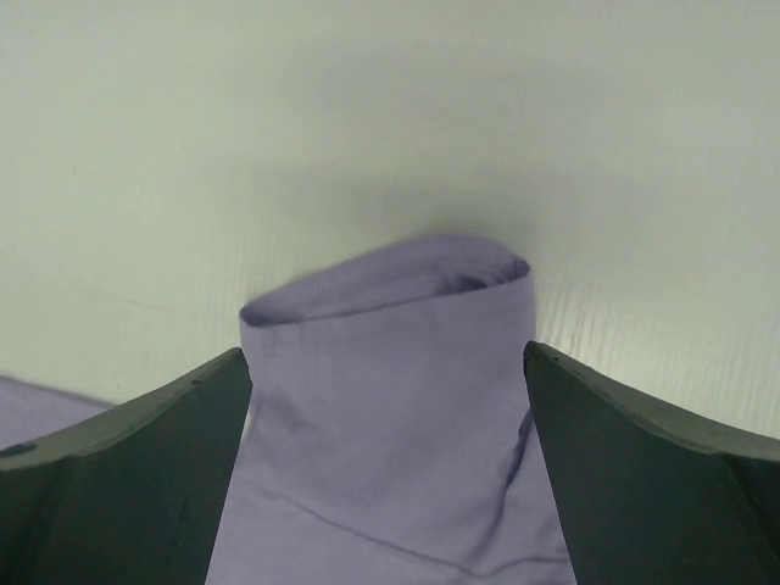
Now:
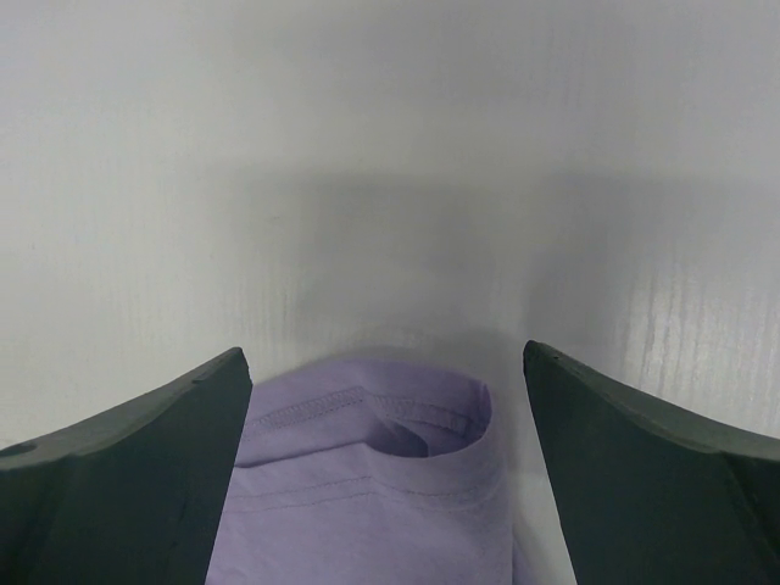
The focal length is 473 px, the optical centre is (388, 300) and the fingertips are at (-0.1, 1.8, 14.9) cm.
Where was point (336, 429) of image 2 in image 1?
[411, 288]
